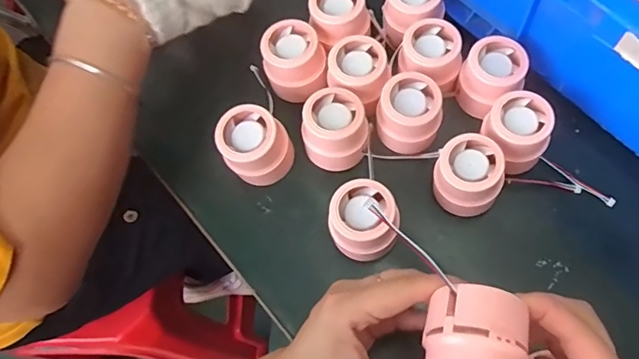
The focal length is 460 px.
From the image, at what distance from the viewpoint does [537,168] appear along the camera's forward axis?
0.38 metres

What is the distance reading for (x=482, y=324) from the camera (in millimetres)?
215

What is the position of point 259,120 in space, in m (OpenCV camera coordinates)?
(-0.046, -0.045, 0.378)

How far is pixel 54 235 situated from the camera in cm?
34.3

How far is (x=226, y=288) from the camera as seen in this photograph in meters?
0.90

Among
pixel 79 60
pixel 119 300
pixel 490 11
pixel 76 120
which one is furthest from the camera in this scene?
pixel 119 300

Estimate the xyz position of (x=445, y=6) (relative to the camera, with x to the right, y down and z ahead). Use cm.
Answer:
(11.7, -15.7, 42.9)

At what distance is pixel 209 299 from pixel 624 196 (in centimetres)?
74.2

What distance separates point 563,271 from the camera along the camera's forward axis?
34.2 cm

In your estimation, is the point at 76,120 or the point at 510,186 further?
the point at 510,186

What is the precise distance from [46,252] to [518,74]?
0.38 m

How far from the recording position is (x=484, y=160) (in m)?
0.34

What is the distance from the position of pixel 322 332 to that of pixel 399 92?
20.5 centimetres

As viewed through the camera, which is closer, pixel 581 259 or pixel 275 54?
pixel 581 259

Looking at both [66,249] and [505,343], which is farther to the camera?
[66,249]

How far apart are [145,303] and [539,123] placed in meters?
0.55

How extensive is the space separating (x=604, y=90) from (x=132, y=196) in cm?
48.4

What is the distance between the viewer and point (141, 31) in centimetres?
36.4

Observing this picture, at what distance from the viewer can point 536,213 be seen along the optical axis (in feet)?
1.20

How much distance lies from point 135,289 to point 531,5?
21.70 inches

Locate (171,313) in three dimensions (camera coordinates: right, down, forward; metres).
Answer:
(-0.231, 0.215, 0.748)

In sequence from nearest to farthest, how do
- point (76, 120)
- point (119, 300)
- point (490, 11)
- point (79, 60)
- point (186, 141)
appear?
point (76, 120) → point (79, 60) → point (490, 11) → point (186, 141) → point (119, 300)

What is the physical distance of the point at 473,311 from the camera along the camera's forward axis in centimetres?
22.1
